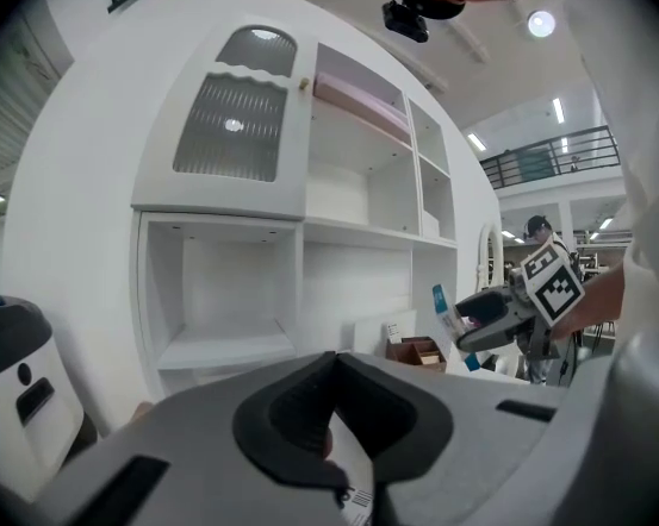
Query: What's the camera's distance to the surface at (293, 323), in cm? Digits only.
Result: 34
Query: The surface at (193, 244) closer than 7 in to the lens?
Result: no
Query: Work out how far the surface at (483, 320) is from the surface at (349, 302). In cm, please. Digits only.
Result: 51
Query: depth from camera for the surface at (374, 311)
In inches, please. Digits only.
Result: 30
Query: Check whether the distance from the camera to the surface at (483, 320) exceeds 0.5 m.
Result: no
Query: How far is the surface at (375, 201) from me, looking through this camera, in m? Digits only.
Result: 0.70
